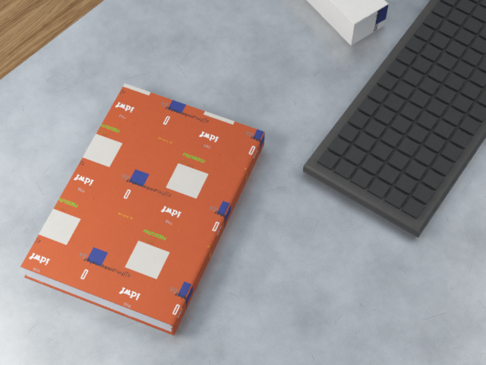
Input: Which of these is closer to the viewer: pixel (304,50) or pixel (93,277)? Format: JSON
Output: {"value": "pixel (93,277)"}
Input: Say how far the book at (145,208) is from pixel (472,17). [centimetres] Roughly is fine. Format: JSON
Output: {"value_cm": 41}
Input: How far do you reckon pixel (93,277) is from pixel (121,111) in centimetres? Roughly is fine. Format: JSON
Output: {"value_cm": 18}
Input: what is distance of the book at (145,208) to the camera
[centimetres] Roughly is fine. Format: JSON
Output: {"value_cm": 102}
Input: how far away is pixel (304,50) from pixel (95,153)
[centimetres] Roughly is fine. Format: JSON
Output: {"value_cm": 25}
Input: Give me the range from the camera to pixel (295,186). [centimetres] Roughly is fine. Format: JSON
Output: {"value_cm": 106}
